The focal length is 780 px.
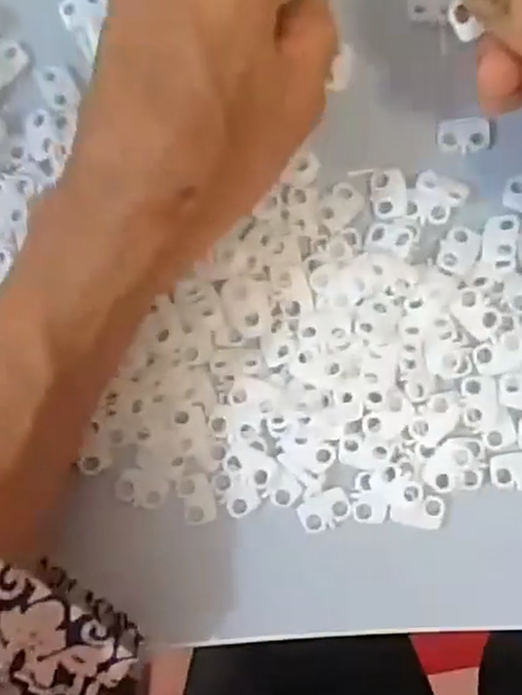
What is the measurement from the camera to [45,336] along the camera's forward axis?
230mm

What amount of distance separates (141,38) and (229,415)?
0.389ft

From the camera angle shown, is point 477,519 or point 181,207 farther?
point 477,519

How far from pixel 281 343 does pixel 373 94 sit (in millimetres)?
100

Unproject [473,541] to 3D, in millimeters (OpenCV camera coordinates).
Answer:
(82, 74, 288)

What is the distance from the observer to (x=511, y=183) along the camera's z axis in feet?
0.926

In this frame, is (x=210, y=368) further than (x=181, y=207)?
Yes

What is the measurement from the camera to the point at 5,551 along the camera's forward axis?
0.779 ft

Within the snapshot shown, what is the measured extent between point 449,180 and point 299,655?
0.482 m

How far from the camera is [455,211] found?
0.282 meters

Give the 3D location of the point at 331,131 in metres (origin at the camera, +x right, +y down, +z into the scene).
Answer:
(0.026, -0.077, 0.298)

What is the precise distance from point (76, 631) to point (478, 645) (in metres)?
0.346

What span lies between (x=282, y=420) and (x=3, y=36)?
0.180 meters

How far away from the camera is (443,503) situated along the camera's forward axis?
26.0cm

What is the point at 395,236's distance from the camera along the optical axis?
28.0cm

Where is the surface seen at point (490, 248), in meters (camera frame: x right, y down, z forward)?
(0.080, -0.034, 0.275)

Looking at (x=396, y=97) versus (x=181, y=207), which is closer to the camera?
(x=181, y=207)

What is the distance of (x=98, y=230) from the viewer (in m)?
0.236

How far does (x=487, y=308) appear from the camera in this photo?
0.269 metres

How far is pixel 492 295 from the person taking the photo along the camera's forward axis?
10.75 inches

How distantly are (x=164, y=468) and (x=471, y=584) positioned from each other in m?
0.125
